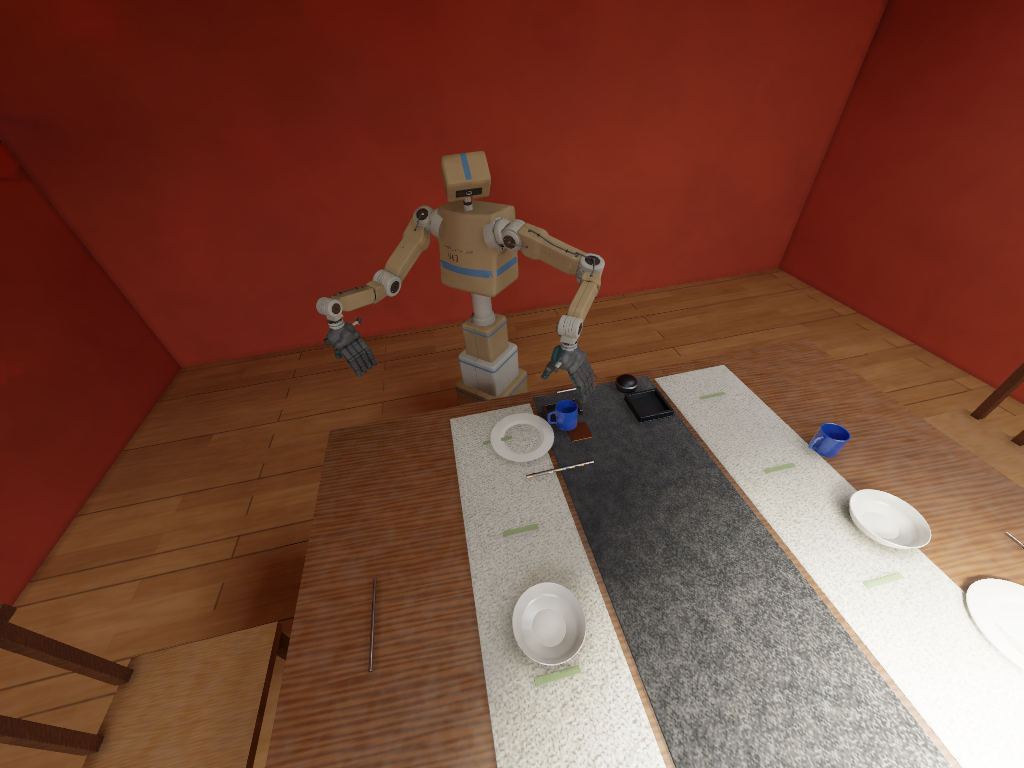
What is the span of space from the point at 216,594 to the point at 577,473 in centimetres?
193.1

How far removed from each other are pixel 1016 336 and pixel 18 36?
6163 millimetres

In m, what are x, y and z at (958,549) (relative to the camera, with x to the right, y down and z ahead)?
(1.331, 0.493, 1.146)

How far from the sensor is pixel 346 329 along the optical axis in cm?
159.2

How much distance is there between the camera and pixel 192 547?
2122 millimetres

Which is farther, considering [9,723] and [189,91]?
[189,91]

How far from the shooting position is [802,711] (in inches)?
35.03

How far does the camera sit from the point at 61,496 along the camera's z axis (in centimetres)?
226.1

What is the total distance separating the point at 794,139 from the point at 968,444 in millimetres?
2884

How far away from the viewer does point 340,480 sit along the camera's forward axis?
4.829 feet

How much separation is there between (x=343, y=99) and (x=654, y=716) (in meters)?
3.420

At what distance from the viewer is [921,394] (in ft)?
8.711

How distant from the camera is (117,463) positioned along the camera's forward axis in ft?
8.603

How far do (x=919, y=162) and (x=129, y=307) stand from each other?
19.920ft

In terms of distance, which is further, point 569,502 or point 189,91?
point 189,91

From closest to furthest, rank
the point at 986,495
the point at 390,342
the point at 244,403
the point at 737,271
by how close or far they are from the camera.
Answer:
the point at 986,495
the point at 244,403
the point at 390,342
the point at 737,271

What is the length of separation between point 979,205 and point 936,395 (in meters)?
1.287

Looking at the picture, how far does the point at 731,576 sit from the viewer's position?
1120 millimetres

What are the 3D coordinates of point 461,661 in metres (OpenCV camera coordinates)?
(-0.133, 0.729, 1.010)

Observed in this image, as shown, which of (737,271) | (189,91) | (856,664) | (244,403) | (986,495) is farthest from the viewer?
(737,271)

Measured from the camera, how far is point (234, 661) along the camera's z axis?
1.292 metres

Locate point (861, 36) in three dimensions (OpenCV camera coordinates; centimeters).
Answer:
(267.4, -265.8, 294.2)

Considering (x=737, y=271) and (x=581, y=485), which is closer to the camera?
(x=581, y=485)
